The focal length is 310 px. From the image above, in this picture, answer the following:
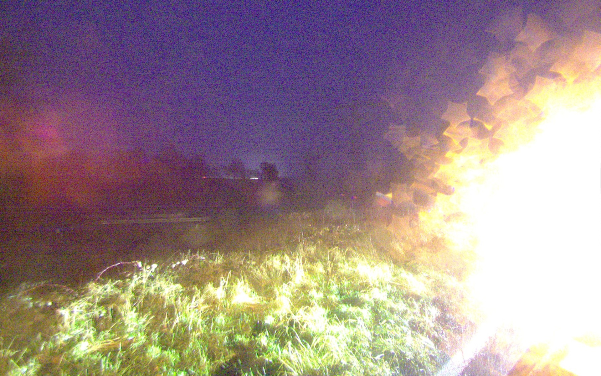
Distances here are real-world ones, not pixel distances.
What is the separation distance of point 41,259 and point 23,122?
763cm

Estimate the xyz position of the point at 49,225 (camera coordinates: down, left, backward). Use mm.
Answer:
(3990, 25198, -31744)

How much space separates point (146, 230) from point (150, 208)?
29430mm

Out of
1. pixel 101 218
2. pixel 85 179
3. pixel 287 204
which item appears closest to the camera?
pixel 101 218

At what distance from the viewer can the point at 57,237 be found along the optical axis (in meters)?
22.2

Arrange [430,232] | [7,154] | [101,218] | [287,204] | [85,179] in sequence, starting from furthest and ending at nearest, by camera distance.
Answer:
[85,179]
[287,204]
[101,218]
[7,154]
[430,232]

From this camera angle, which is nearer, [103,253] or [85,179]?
[103,253]

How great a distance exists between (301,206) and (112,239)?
34341mm

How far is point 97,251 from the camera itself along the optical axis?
2284cm

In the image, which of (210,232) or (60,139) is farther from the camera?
(60,139)

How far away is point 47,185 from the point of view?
64.6m

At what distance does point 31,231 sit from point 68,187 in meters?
48.3

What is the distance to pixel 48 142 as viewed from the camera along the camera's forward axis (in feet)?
90.4

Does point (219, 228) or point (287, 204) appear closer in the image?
point (219, 228)

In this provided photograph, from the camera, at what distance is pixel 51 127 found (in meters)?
19.3

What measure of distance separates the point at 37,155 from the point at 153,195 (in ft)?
163

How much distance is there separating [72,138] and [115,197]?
150 ft

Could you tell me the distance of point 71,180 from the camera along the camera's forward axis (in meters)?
70.0

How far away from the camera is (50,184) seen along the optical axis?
6562 centimetres

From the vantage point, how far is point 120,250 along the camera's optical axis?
82.3 ft

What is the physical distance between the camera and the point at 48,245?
20364mm

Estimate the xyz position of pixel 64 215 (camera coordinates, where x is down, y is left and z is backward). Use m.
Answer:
(3.45, 26.52, -35.44)

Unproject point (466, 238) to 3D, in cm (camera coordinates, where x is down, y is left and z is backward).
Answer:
(126, -411, -750)
